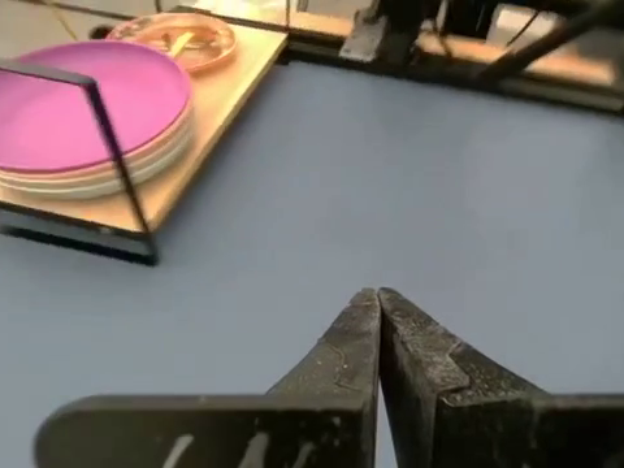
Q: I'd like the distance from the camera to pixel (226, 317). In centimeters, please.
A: Around 36cm
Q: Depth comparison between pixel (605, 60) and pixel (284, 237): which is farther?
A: Pixel (605, 60)
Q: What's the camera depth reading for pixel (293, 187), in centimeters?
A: Around 47cm
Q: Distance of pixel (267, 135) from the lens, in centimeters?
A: Around 53cm
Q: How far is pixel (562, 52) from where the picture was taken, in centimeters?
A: Around 68cm
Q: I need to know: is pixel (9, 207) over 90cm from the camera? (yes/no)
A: No
